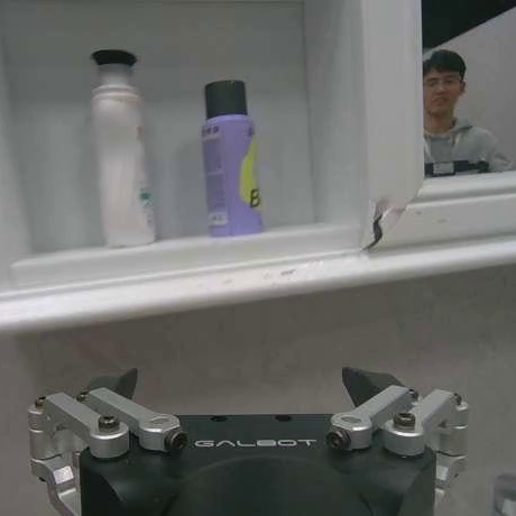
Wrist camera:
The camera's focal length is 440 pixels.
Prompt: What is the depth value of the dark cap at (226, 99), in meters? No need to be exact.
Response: About 0.34m.

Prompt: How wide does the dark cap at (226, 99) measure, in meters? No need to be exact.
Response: About 0.03m.

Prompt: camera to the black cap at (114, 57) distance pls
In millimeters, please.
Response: About 316mm.

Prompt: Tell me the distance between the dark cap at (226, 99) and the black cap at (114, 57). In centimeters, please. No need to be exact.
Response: About 9cm.

